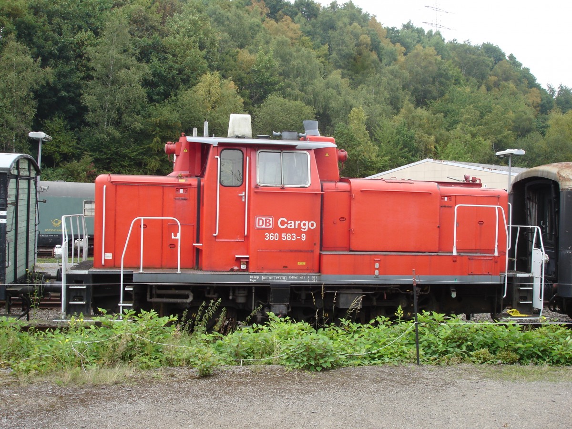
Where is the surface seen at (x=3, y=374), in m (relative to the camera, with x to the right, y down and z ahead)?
(-3.30, 1.87, 5.71)

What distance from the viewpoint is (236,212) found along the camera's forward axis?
841 cm

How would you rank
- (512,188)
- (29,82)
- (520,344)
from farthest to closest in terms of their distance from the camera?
1. (29,82)
2. (512,188)
3. (520,344)

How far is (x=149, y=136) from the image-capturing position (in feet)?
150

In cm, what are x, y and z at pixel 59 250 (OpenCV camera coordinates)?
(-397, 64, 859)

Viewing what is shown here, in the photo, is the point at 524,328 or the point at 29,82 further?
the point at 29,82

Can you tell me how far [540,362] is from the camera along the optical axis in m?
6.84

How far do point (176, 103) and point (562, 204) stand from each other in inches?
1747

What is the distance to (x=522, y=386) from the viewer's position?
574 centimetres

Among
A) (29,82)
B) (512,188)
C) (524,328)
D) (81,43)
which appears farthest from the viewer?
(81,43)

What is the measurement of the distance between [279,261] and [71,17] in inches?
1976

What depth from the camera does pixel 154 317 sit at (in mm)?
6922

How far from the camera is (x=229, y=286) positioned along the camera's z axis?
27.8 feet

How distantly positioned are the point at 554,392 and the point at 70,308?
706 centimetres

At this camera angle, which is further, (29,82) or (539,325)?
(29,82)

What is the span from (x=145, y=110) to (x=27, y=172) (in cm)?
3836

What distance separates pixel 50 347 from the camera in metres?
6.11

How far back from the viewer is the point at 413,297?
29.9ft

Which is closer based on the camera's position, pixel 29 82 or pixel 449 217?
pixel 449 217

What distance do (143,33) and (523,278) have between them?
55006 mm

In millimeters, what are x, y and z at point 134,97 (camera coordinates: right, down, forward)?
(-13398, -10360, 43281)

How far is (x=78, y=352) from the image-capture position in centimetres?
606

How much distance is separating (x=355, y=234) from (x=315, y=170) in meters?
1.39
